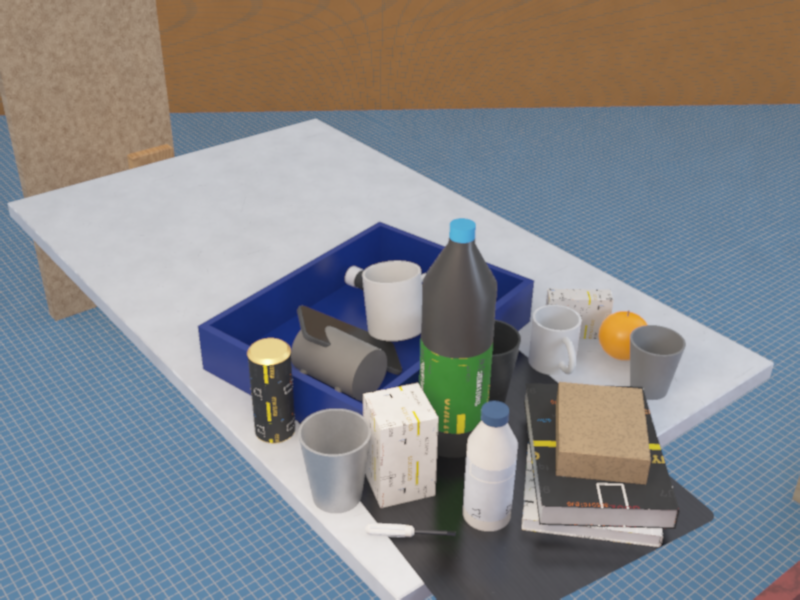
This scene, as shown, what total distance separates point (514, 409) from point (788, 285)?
2418 millimetres

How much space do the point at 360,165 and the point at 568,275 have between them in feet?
1.844

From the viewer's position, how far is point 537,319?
137.7 centimetres

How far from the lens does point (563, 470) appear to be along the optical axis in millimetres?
1113

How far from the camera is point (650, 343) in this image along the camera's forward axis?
1.335 m

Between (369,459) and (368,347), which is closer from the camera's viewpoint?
(369,459)

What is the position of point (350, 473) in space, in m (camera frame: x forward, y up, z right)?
(1.091, -0.198, -0.056)

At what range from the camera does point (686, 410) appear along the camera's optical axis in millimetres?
1300

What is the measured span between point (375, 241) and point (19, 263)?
2.290 meters

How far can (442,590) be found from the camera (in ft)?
3.395

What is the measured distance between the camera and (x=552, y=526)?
1.103m

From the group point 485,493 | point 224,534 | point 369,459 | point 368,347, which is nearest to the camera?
point 485,493

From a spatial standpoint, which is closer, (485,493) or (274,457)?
(485,493)

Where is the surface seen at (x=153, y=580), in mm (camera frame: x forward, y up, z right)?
(2231, -654, -575)

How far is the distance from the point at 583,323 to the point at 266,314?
47.2cm

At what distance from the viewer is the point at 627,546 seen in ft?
3.579

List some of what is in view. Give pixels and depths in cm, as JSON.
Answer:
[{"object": "can", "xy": [272, 390], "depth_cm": 118.1}, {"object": "cup", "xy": [338, 471], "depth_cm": 108.2}]

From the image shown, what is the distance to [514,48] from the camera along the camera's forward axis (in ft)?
15.169
